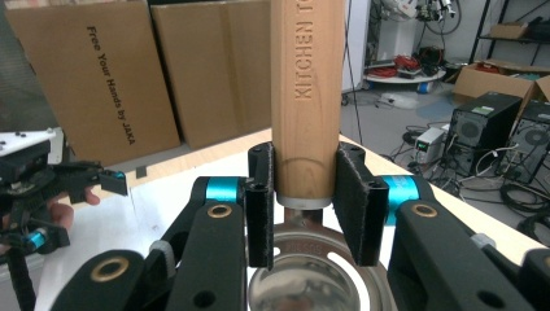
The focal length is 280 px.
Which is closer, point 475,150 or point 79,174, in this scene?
point 79,174

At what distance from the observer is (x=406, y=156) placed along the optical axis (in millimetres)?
1747

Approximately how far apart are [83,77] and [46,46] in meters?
0.202

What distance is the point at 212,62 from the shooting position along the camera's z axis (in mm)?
1769

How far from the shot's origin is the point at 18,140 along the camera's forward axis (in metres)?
0.312

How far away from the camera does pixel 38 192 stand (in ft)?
1.049

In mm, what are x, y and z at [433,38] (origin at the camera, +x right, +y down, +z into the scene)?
(1721, -1266, 3028)

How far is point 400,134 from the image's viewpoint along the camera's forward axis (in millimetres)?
1998

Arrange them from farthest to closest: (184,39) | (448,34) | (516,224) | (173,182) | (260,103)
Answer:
(448,34), (260,103), (184,39), (516,224), (173,182)

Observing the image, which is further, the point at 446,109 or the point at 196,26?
the point at 446,109

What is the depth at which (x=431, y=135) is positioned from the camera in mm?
1614

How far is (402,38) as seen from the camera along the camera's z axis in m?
2.704

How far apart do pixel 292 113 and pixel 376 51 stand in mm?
3177

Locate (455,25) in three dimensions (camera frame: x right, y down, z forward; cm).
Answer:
(181.8, -130.4, 280.6)

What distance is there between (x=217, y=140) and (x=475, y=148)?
60.82 inches

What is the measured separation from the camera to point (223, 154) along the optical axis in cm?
63.0

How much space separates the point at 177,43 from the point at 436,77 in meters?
2.339

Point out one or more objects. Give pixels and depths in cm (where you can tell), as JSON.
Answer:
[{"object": "metal bowl", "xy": [311, 277]}, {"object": "wooden handle", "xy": [308, 97], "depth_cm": 9.1}]
